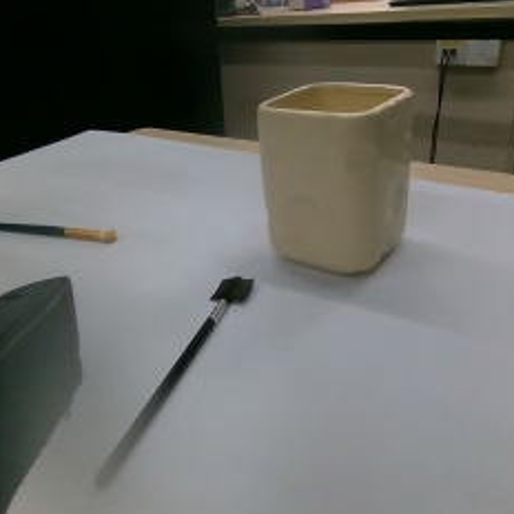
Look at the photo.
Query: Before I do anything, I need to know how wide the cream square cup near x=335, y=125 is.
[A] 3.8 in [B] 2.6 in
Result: [A]
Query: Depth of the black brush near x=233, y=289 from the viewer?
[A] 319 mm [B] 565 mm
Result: [A]
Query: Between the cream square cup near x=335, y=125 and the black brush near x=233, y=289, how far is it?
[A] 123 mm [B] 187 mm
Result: [A]
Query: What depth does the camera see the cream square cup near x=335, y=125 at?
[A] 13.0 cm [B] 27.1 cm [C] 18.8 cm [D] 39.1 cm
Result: [B]
